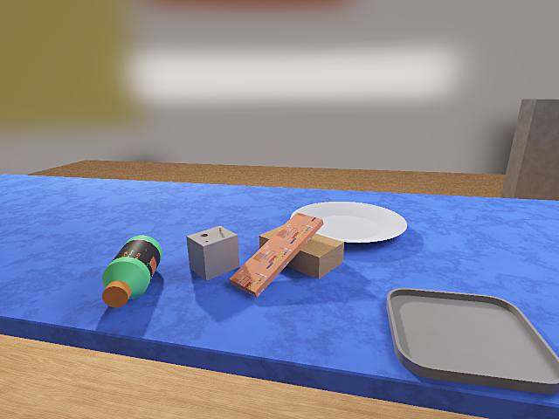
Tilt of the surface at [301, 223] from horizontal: 21 deg
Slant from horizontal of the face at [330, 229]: 0 deg
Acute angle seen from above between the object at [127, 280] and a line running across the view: 84 deg
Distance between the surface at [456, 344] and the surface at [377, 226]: 0.336m
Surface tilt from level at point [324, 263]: 90 deg
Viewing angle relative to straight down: 71 deg
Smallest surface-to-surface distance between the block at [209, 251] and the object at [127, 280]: 0.040m
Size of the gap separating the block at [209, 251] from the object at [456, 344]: 0.227m
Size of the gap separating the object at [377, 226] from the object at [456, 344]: 0.129m
